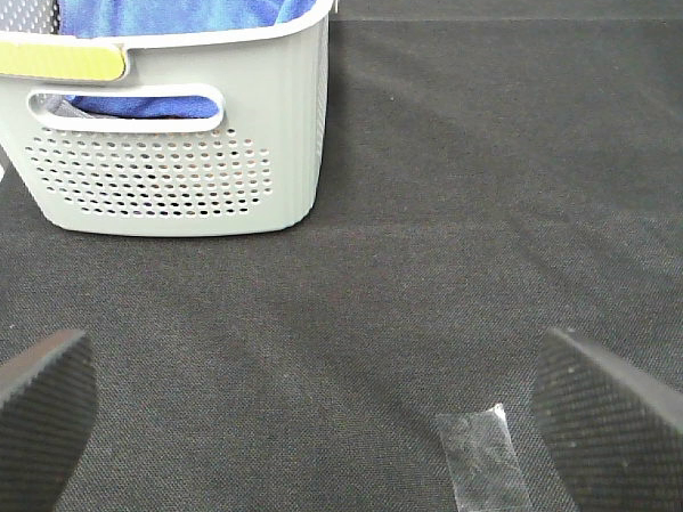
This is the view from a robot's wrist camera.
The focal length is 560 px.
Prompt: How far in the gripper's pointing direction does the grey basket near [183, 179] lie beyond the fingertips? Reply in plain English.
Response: The along-axis distance from the fingertips to the grey basket near [183, 179] works out to 30.6 cm.

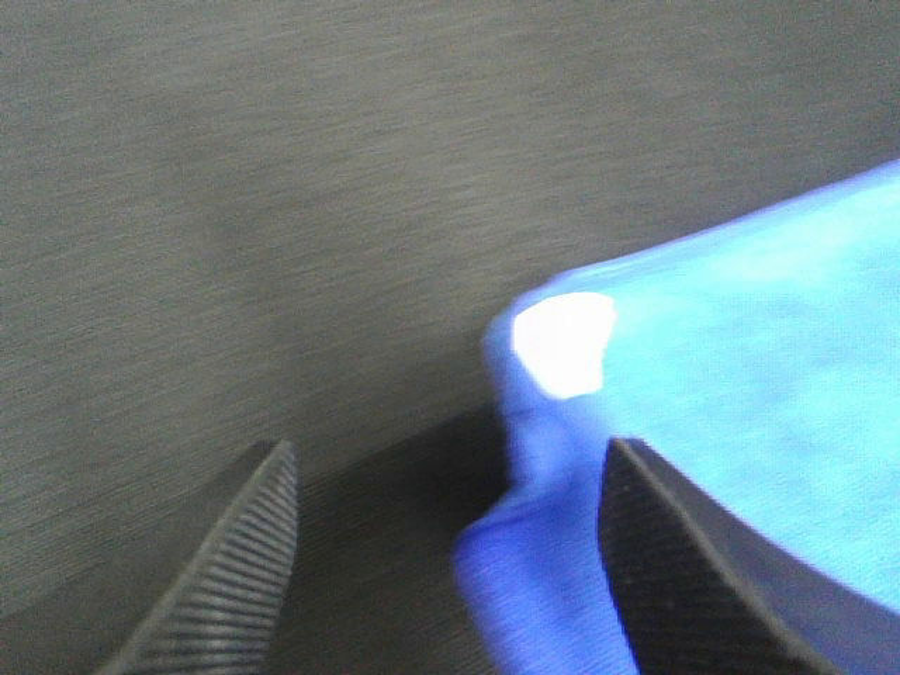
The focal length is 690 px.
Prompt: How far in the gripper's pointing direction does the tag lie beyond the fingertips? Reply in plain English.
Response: The along-axis distance from the fingertips to the tag works out to 9.4 cm.

